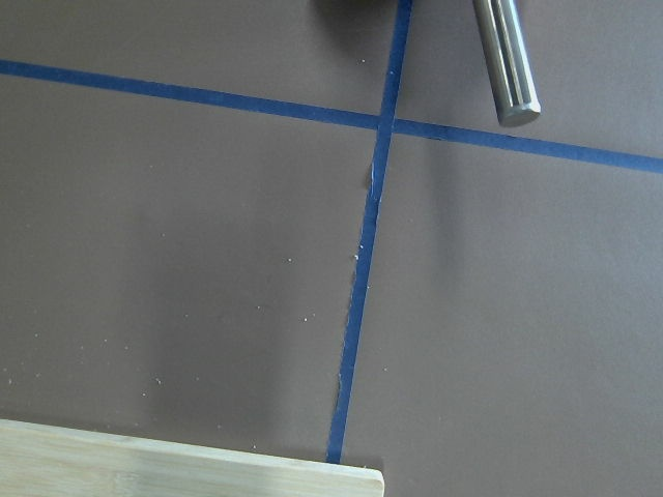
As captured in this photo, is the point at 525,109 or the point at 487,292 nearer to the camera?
the point at 525,109

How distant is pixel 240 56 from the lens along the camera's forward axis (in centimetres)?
33.7

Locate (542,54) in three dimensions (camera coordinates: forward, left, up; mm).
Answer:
(335, -147, 135)

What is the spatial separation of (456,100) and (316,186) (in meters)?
0.115

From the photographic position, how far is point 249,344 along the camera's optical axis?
0.335m

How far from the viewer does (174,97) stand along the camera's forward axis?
336 mm

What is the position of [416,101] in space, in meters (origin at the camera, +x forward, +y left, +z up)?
(0.335, -0.059, 0.101)

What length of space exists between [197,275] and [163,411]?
9.8 centimetres

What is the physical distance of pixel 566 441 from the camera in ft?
1.089

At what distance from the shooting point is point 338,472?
12.66 inches

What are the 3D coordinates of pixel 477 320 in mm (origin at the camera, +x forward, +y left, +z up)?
(333, -100, -51)

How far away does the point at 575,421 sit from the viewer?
13.08 inches

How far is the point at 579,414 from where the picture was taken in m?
0.332

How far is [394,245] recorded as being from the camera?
1.097ft

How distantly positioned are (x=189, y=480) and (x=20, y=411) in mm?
131

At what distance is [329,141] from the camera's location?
33.5 cm

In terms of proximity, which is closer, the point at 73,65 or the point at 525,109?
the point at 525,109

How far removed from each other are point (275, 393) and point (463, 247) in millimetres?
166

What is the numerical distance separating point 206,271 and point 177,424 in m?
0.108

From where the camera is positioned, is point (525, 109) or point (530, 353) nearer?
point (525, 109)

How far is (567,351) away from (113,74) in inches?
14.67
